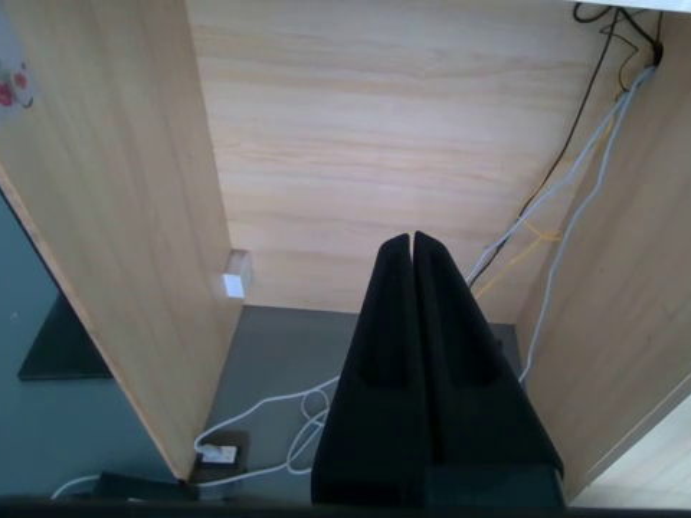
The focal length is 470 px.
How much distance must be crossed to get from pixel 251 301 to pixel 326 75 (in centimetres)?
65.6

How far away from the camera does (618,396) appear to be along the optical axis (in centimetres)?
75.4

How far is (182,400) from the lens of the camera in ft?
3.03

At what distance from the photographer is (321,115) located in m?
0.90

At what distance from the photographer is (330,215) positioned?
106.0 cm

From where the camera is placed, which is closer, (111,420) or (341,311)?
(111,420)

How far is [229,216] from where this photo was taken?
3.567 feet

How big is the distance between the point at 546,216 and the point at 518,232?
6.8 centimetres

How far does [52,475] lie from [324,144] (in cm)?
85.4

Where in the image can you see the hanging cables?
(567,180)

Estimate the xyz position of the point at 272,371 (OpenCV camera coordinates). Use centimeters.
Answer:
(-17.2, 27.3, 116.1)

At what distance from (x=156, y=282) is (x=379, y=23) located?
1.783 feet

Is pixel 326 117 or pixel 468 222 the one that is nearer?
pixel 326 117

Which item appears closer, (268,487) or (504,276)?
(268,487)

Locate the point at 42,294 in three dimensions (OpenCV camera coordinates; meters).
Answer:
(-0.763, 0.091, 1.272)

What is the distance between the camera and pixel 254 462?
1.03 meters

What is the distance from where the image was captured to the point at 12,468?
1.01 meters

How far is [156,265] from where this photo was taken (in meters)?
0.77
